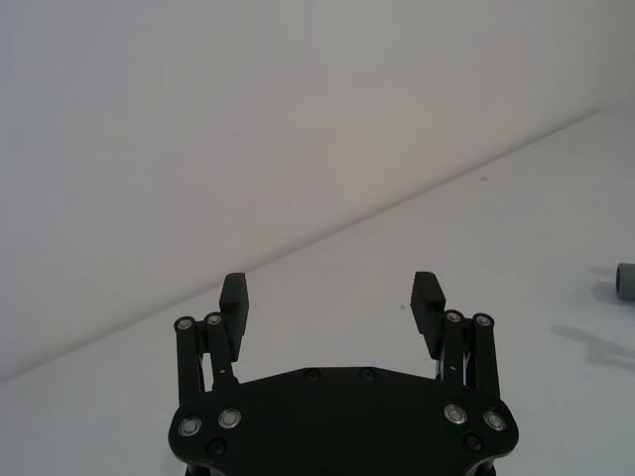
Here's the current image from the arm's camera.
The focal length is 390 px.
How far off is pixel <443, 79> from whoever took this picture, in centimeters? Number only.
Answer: 50.7
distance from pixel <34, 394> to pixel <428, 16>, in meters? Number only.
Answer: 0.582
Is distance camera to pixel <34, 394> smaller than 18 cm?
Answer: No.
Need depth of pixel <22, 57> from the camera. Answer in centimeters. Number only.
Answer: 30.1
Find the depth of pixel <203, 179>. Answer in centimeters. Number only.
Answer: 40.3
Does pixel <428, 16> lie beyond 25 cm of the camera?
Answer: Yes.
